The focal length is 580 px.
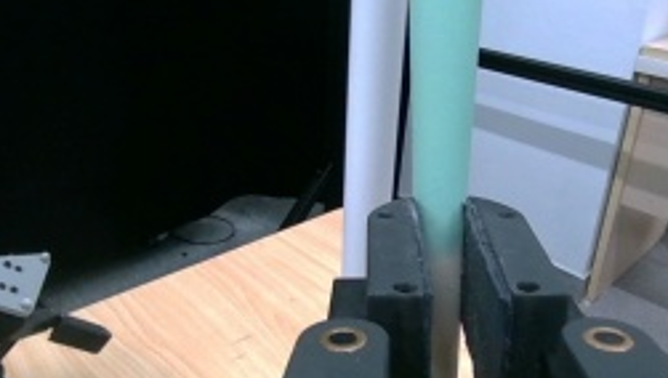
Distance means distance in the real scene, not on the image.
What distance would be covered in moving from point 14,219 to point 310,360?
1671 millimetres

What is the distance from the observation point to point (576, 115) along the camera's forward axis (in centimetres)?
151.0

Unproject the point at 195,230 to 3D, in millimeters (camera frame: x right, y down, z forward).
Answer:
(-469, 144, 2046)

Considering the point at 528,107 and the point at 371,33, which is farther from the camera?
the point at 528,107

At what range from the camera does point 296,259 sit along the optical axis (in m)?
0.699

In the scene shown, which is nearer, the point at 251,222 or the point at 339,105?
the point at 339,105

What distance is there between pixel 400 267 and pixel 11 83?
1.548 meters

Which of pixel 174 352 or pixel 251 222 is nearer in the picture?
pixel 174 352

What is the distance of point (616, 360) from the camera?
62 mm

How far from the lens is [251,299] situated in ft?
2.048

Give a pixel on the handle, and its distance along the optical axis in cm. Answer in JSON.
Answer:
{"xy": [448, 65], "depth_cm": 8.6}

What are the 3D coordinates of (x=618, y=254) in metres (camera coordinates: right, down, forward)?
(0.860, 0.196, 1.663)

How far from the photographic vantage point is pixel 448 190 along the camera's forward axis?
95 millimetres

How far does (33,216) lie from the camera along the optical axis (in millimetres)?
1564

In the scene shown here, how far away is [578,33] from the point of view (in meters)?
1.430

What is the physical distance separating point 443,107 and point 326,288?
1.861ft

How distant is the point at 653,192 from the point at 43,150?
1.553 meters

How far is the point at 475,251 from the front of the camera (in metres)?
0.089
